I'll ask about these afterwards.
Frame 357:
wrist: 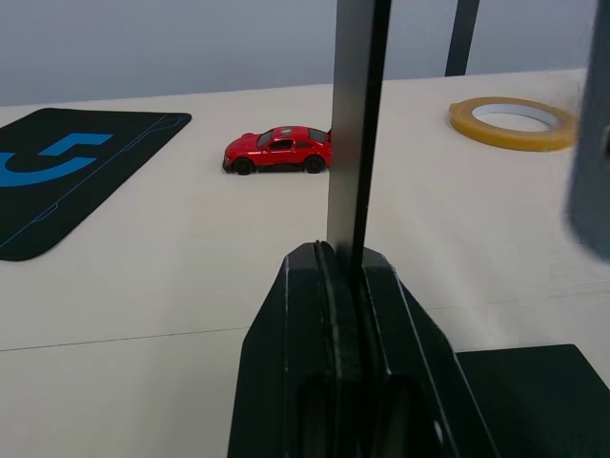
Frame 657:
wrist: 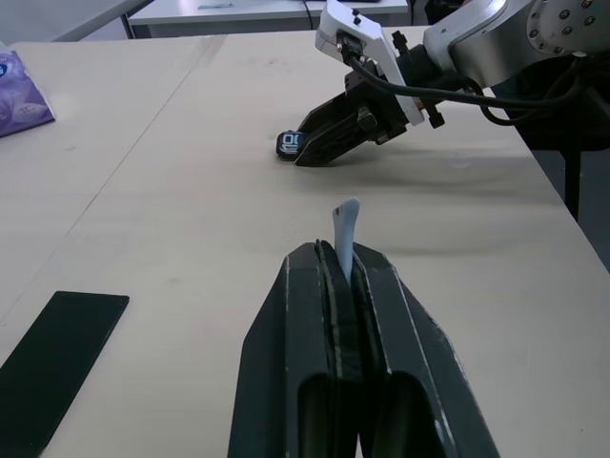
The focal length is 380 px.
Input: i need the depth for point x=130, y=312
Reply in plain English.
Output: I'd estimate 238 millimeters.
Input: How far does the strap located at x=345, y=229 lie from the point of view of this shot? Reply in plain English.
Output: Around 78 millimeters.
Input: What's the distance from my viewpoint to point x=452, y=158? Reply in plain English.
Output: Looks like 333 millimeters.
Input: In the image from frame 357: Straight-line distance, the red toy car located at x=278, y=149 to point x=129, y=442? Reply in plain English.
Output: About 227 millimeters, straight-line.
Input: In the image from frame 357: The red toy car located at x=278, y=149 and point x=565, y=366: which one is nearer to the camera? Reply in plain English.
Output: Should be point x=565, y=366.
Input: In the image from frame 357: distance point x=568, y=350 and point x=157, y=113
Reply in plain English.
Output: ~452 millimeters
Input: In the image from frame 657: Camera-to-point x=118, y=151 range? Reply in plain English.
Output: Its depth is about 386 millimeters.
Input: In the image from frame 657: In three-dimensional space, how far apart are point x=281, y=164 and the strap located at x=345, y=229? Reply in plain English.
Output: approx 274 millimeters
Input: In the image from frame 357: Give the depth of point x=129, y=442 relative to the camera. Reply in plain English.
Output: Point x=129, y=442 sits about 140 millimeters away.
